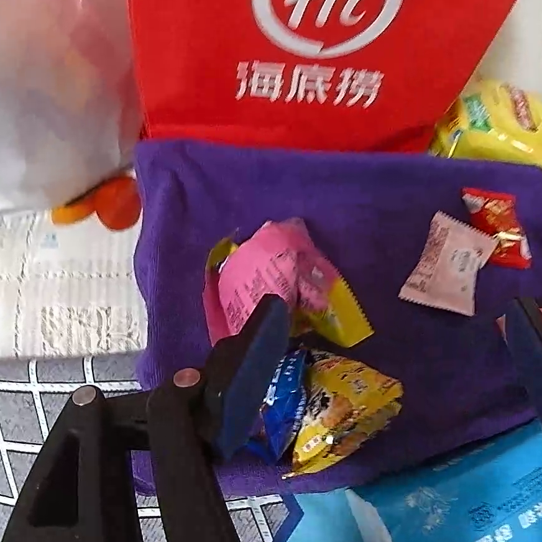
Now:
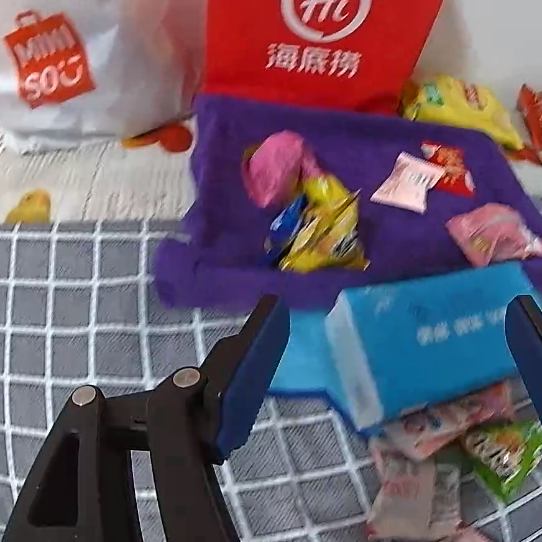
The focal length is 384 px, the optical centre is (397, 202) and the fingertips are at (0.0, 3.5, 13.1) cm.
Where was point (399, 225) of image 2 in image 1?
[440, 336]
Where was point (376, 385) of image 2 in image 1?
out of view
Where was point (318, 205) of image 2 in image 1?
[328, 356]
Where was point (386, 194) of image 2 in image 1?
[421, 288]
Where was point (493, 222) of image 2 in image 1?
out of view
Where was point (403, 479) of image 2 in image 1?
out of view
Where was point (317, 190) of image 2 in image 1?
[323, 326]
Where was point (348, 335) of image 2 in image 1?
out of view
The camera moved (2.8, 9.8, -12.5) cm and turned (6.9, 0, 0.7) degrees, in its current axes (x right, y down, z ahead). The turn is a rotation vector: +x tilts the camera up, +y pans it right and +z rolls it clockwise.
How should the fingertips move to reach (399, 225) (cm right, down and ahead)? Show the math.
Match in image 1: (440, 336)
Lens distortion: small
Corrected for the turn = (440, 336) rotated by (-6.9, 0, -0.7) degrees = (444, 390)
Disparity in y = 390 − 225 = 165 px
Pixels from centre = 390 − 202 = 188 px
Depth = (focal length × move down − pixels from centre × move ahead) ÷ disparity = (384 × 9.8 − 188 × (-12.5)) ÷ 165 = (3763.2 − (-2350)) ÷ 165 = 6113.2 ÷ 165 = 37.0 cm
Right of the camera = (x − centre x) × depth ÷ focal length = (399 − 397) × 37.0 ÷ 384 = 0.2 cm
Down from the camera = (y − centre y) × depth ÷ focal length = (225 − 202) × 37.0 ÷ 384 = 2.2 cm
From the fingertips = (right, down, depth) − fingertips = (0.2, 2.2, 37.0) − (0.0, 3.5, 13.1) = (0.2, -1.3, 23.9) cm
Between the fingers? no
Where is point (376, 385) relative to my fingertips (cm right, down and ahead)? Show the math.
Match in image 1: out of view, so can't triangulate
Depth ≈ 20.3 cm
Right of the camera ≈ -1.2 cm
Down from the camera ≈ 10.5 cm
From the fingertips = (right, down, depth) − fingertips = (-1.2, 10.5, 20.3) − (0.0, 3.5, 13.1) = (-1.2, 7.0, 7.2) cm
Between the fingers? no
